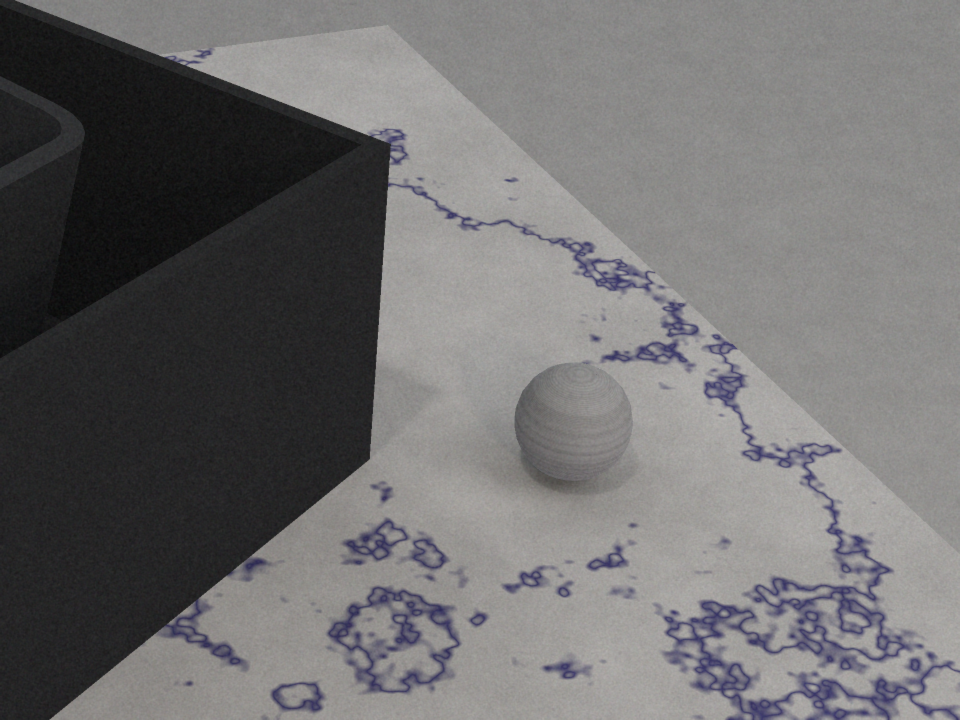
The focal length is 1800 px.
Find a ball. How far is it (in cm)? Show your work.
Location: (573, 421)
Opposite edges: (532, 380), (615, 463)
Span in pixels = √((615 − 532)² + (463 − 380)²) = 117 px
Physical span ≈ 3.9 cm
Depth = focal length × physical span / span in pixels = 1800 × 3.9 / 117 = 60.0 cm
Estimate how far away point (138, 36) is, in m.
2.74
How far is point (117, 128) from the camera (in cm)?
59.8
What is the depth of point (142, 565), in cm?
51.2
